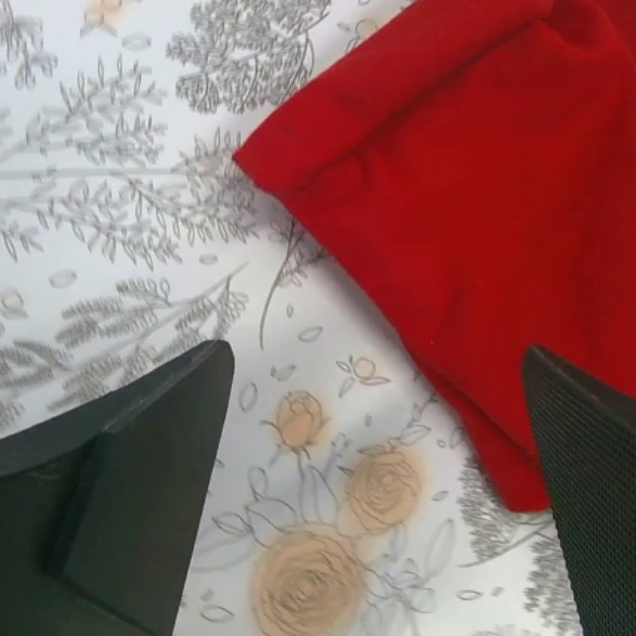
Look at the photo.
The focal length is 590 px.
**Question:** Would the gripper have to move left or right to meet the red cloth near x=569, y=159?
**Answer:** Right

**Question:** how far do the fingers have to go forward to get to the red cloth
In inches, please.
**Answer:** 3.8 inches

